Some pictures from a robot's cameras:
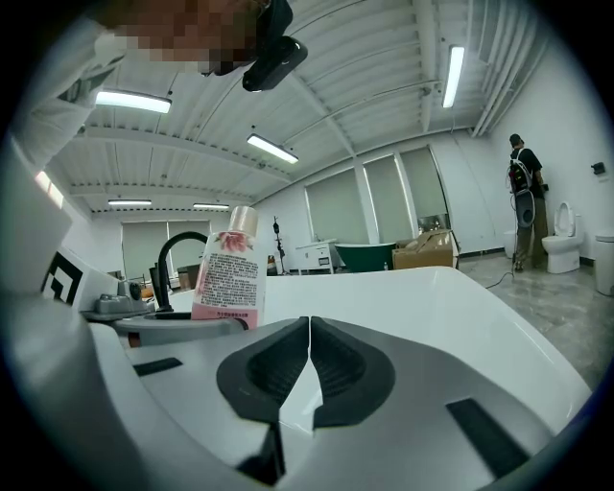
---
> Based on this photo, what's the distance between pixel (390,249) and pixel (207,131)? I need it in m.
3.87
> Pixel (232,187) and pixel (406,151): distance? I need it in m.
4.74
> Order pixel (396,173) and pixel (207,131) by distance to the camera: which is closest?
pixel (207,131)
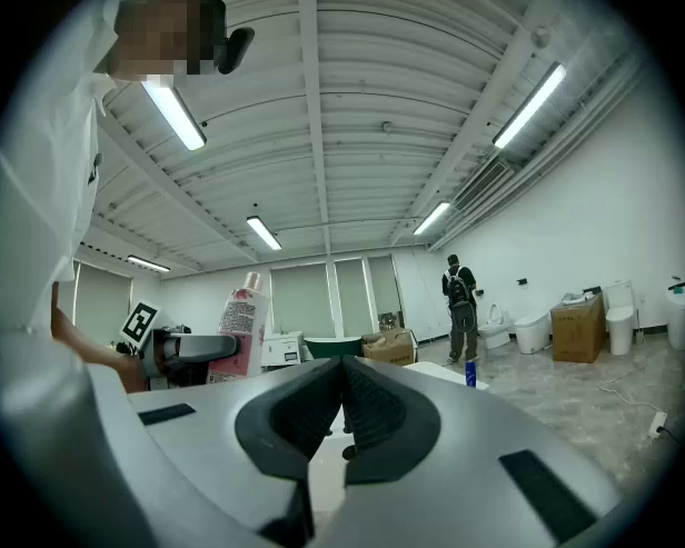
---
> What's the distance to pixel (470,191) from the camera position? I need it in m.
2.29
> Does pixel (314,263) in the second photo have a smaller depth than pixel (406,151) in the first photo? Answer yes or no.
No
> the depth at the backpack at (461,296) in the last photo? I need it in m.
2.28
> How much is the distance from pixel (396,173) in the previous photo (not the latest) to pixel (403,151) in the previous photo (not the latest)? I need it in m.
0.54
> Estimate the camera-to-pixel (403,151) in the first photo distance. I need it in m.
2.65
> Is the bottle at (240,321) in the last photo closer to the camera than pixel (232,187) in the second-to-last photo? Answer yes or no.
Yes
